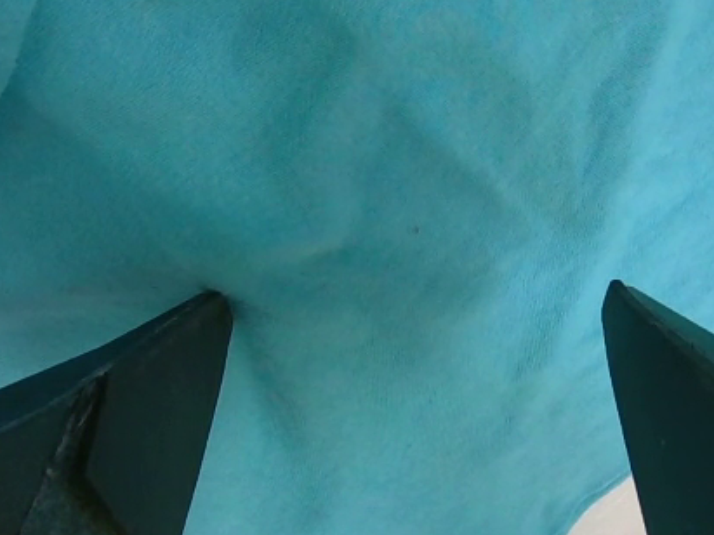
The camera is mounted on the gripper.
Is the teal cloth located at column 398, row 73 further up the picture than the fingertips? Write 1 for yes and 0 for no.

1

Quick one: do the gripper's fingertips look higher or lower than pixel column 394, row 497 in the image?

Higher

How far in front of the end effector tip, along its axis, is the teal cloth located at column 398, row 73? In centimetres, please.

Approx. 2.8 cm

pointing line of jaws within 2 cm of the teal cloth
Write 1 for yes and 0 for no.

0

